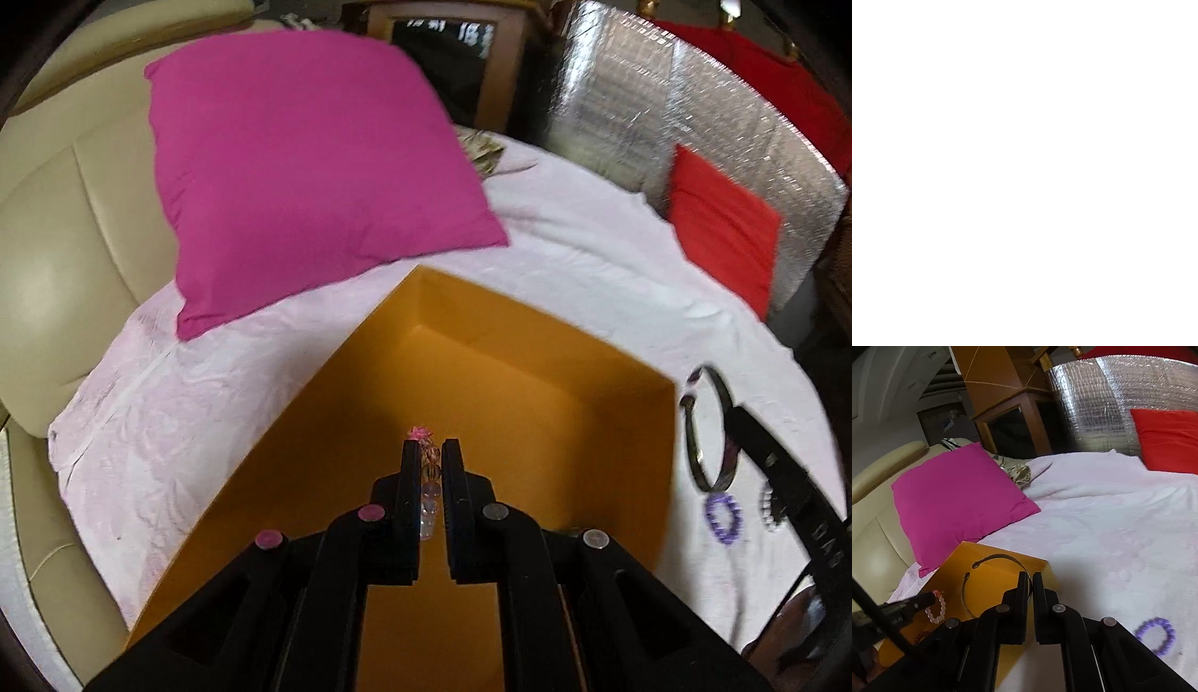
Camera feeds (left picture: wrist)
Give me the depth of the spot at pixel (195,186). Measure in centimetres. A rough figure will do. about 19 centimetres
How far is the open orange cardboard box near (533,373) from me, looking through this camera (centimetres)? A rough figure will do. about 23 centimetres
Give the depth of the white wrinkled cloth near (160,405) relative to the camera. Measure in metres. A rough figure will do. about 0.20 metres
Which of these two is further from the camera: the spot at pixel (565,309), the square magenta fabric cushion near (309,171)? the spot at pixel (565,309)
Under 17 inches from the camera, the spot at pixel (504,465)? yes
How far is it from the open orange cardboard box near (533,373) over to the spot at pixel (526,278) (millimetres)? about 152 millimetres
